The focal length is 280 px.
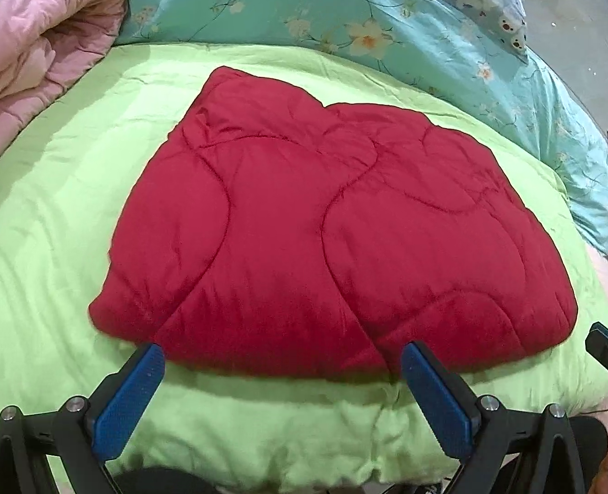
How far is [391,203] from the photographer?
0.207 metres

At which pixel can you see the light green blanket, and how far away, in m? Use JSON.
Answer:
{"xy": [46, 201], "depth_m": 0.226}

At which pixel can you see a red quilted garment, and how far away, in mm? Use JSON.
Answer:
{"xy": [325, 242], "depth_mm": 176}

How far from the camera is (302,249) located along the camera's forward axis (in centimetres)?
16.9

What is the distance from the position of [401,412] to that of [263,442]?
0.128 meters

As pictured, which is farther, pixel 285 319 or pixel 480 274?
pixel 480 274

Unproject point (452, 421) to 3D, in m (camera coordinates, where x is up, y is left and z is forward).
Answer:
(-0.051, -0.046, 0.064)

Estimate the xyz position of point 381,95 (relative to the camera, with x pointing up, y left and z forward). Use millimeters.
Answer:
(339, -178, 553)

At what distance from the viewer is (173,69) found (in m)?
0.426

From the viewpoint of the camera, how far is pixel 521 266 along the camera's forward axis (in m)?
0.213

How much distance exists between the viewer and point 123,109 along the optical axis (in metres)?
0.350

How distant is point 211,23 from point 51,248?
0.552 meters

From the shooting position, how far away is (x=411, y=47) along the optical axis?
18.97 inches

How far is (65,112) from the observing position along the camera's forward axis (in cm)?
32.5

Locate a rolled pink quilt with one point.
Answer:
[9,68]

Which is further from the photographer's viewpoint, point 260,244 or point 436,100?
point 436,100

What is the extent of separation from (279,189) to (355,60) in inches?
21.09

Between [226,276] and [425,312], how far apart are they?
0.415 feet

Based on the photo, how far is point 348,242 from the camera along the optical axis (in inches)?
7.04

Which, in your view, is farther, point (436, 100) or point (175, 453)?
point (436, 100)
